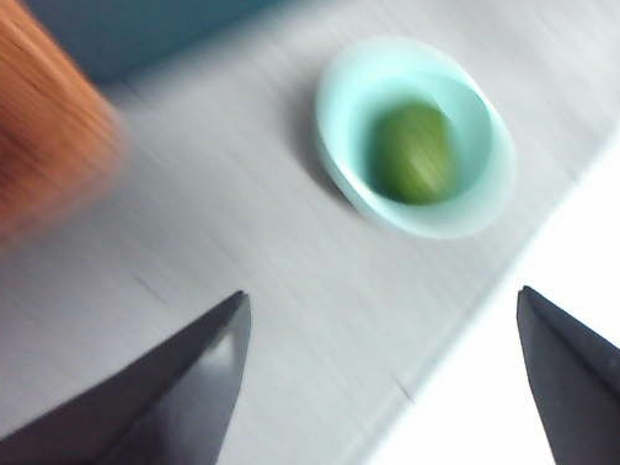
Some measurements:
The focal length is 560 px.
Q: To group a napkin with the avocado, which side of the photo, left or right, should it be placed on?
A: Right.
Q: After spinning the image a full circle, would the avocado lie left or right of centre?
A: Right.
